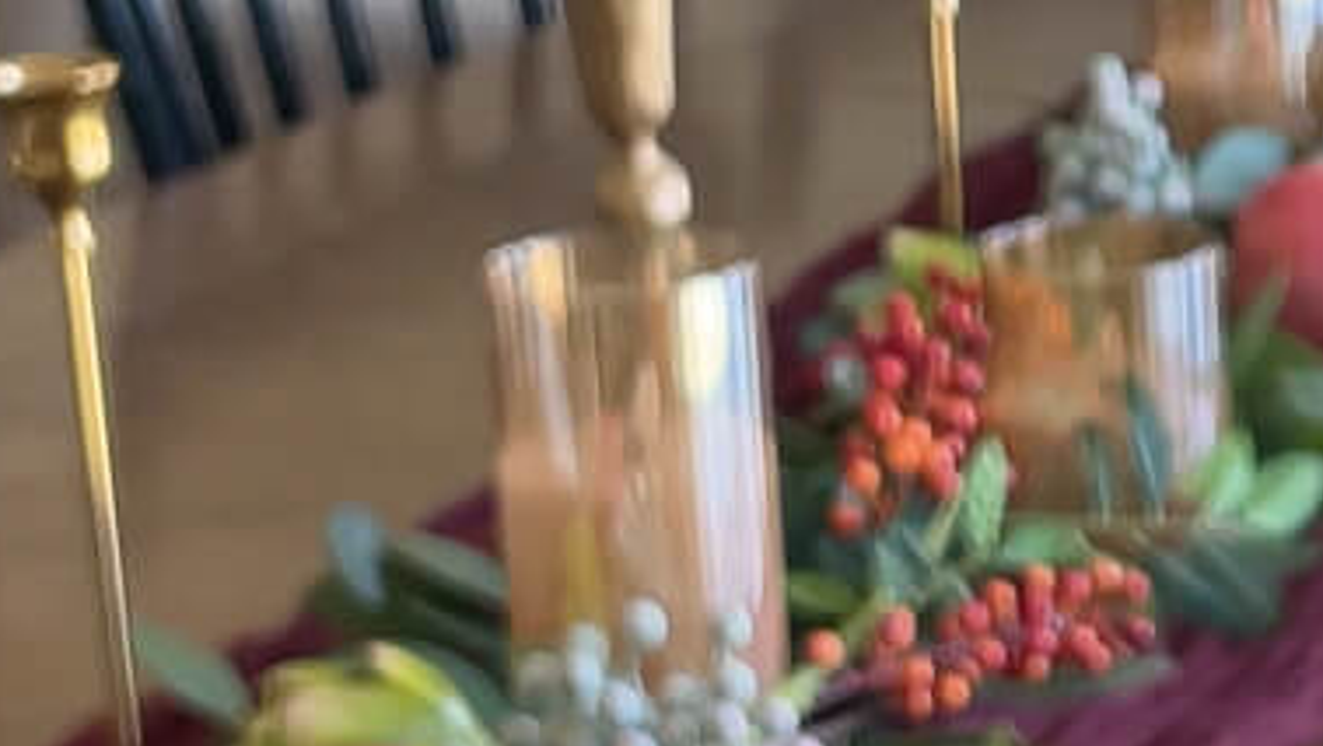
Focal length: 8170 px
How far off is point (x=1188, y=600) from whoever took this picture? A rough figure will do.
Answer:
roughly 197 cm
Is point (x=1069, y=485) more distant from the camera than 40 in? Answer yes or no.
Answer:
yes
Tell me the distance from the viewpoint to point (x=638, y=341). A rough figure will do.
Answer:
roughly 184 cm
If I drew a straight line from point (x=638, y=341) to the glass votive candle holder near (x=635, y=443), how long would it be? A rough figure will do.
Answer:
roughly 2 cm
